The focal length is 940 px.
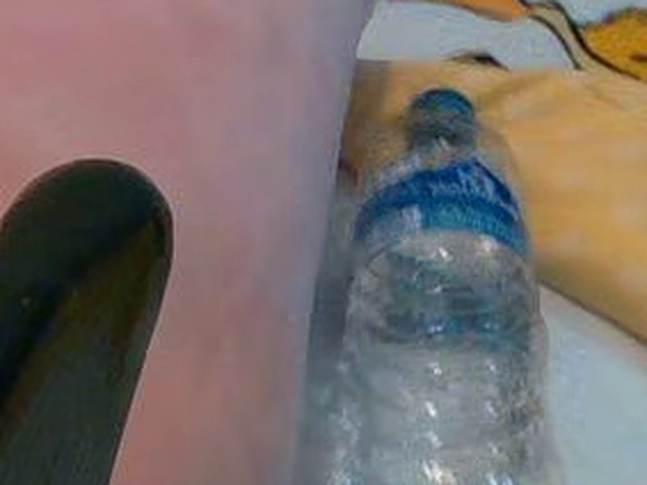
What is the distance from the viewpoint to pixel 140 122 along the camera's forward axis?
0.628ft

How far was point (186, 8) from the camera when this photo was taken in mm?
225

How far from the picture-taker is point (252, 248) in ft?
0.651

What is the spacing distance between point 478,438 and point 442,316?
0.123ft

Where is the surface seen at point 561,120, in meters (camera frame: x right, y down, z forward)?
(0.098, -0.050, 0.374)

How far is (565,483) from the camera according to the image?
0.926ft

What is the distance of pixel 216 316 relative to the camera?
0.181 metres

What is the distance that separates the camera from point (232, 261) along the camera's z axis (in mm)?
191

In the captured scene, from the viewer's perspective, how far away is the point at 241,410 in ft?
0.587

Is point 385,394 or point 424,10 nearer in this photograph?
point 385,394

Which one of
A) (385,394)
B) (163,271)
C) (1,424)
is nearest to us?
(1,424)

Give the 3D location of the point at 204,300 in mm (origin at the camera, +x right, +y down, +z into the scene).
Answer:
(-22, 11, 181)

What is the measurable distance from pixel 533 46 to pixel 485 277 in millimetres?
226

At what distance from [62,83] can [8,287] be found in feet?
0.401

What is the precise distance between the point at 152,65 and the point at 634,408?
0.640ft

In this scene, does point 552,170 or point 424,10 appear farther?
point 424,10

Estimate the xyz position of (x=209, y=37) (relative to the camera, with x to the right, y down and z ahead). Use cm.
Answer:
(-2.7, -4.9, 22.3)

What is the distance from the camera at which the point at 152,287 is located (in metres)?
0.100

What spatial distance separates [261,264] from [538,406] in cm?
13.3

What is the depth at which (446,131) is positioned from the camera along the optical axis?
0.355 metres

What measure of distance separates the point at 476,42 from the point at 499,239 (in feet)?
0.708

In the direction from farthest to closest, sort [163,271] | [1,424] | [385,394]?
[385,394]
[163,271]
[1,424]

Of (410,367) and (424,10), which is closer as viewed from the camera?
(410,367)
